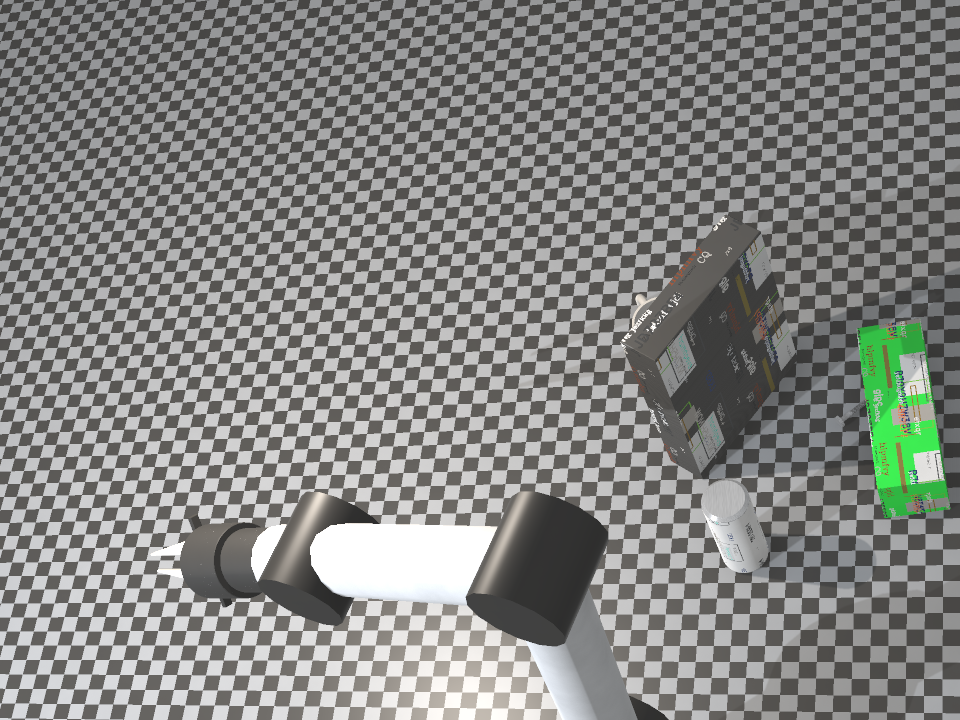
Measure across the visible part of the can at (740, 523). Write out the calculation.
Real size ≈ 5.1 cm
Endpoints: (713, 534), (757, 517)
Size in pixels = √((757 − 713)² + (534 − 517)²) = 47 px
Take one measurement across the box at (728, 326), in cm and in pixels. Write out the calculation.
Real size ≈ 21.2 cm
Endpoints: (654, 420), (772, 272)
Size in pixels = √((772 − 654)² + (420 − 272)²) = 189 px
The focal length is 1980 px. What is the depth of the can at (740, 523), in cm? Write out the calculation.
Distance from the camera = focal length × real size ÷ size in pixels = 1980 × 5.1 ÷ 47 = 214.9 cm
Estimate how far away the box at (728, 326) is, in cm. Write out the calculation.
Distance from the camera = focal length × real size ÷ size in pixels = 1980 × 21.2 ÷ 189 = 222.1 cm
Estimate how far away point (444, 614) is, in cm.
231.7
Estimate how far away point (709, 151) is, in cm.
256.6
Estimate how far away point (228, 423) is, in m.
2.556
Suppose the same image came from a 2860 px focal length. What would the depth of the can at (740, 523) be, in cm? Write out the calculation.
Distance from the camera = focal length × real size ÷ size in pixels = 2860 × 5.1 ÷ 47 = 310.3 cm
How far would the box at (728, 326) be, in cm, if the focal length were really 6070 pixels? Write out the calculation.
Distance from the camera = focal length × real size ÷ size in pixels = 6070 × 21.2 ÷ 189 = 680.9 cm
